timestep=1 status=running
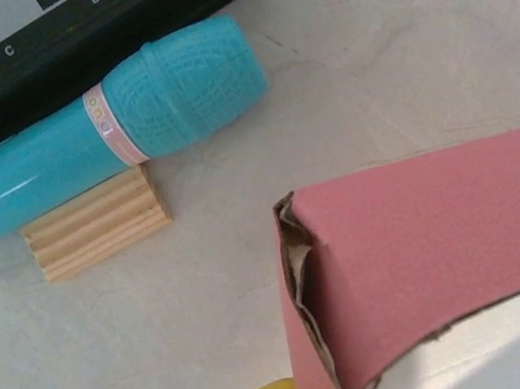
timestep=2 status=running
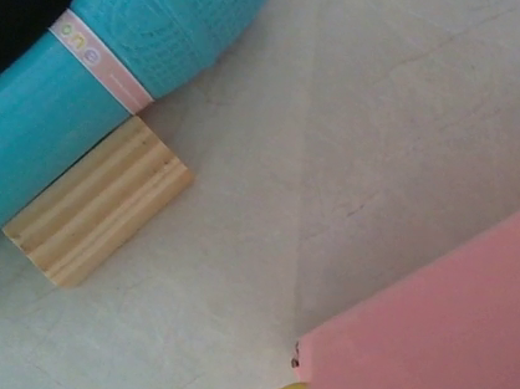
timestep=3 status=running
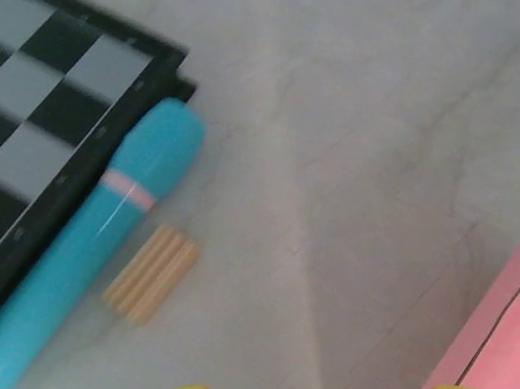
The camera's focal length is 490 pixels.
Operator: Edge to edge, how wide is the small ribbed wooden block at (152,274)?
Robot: 3.1cm
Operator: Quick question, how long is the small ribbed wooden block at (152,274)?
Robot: 6.2cm
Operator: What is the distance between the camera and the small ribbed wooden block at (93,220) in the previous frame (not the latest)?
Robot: 16.7cm
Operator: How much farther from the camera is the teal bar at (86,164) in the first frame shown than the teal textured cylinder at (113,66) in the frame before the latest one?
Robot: 5.2cm
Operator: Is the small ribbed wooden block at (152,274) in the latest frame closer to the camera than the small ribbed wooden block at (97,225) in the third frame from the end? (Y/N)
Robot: N
